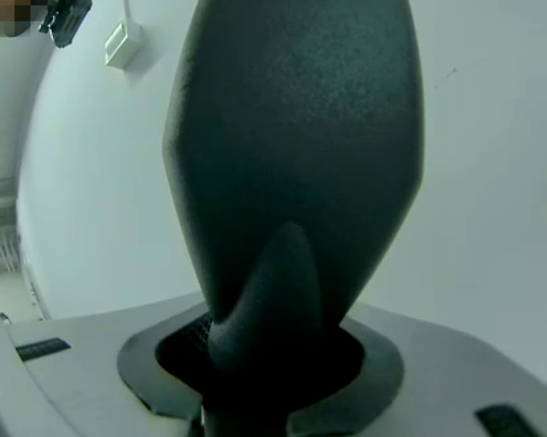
Please give distance of the nozzle at column 298, row 109 from the point at column 186, row 31. No need to be exact. Around 0.39 meters
In this picture, how far from the camera is the point at column 423, row 211? No need to be exact. Around 0.20 meters
Can you tell me whether the point at column 186, row 31 or the nozzle at column 298, row 109 is closer to the camera? The nozzle at column 298, row 109
depth of the point at column 155, row 17
No need to be exact. Around 0.25 meters
Next: the point at column 168, row 207 or the point at column 111, row 237, which is closer to the camera? The point at column 168, row 207
How far is it from the point at column 168, row 207 over to the point at column 423, row 211? No need to be exact. Around 0.38 meters
I want to know how far the point at column 198, row 183 is from the camera. No need to be exact. Around 0.05 meters
